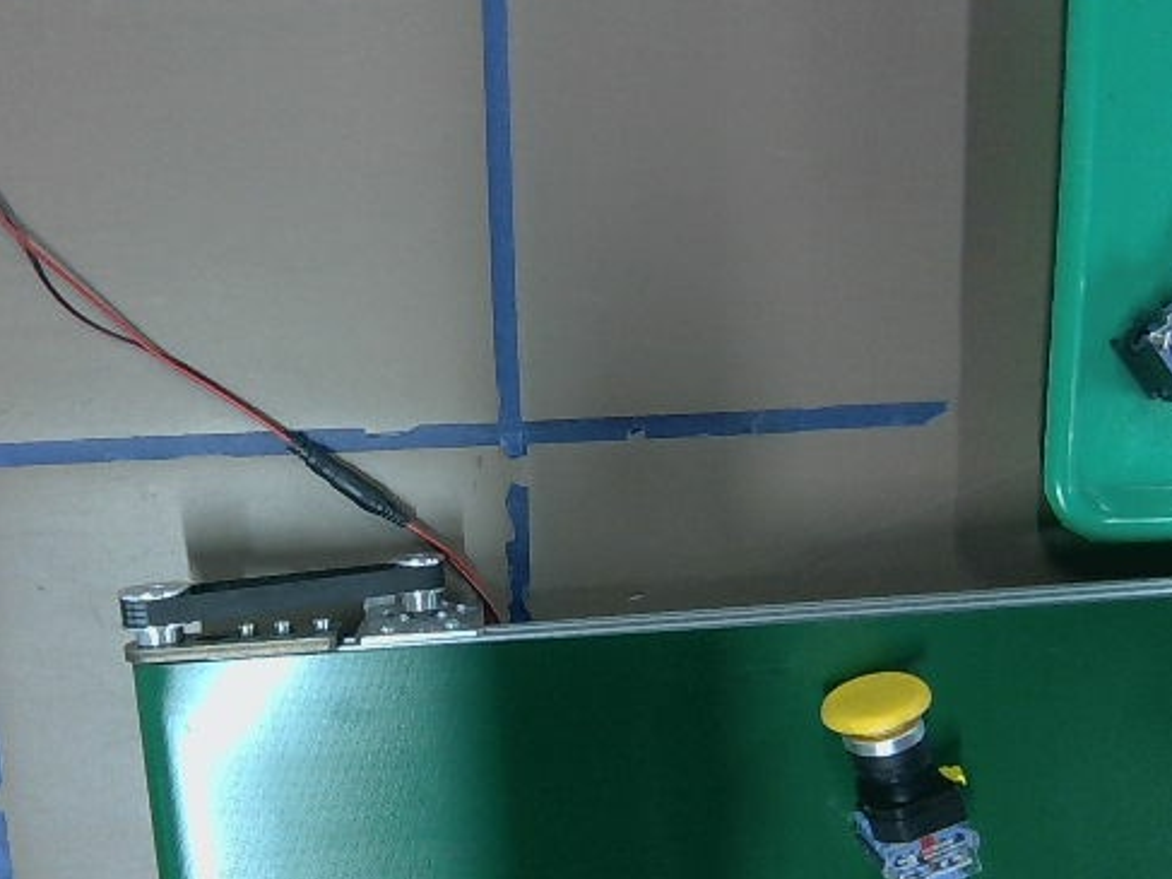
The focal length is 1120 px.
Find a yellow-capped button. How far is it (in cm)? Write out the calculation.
Pixel: (877, 704)
Endpoints: (821, 705), (927, 705)
Size in the image = 927 - 821 = 106 px
Real size ≈ 3.8 cm
Depth = focal length · real size / size in the image = 1120 · 3.8 / 106 = 40.2 cm
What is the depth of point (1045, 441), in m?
0.459
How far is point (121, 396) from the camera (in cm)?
47.3
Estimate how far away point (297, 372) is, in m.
0.471
